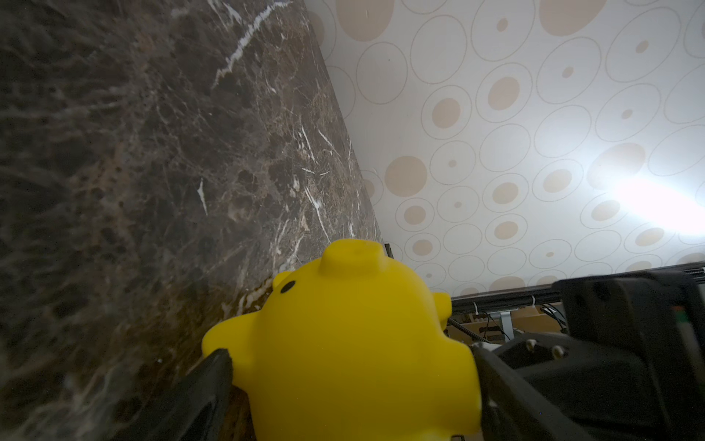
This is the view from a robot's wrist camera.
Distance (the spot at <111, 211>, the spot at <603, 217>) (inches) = 36
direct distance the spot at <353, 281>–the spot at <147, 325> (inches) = 3
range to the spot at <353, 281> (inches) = 4
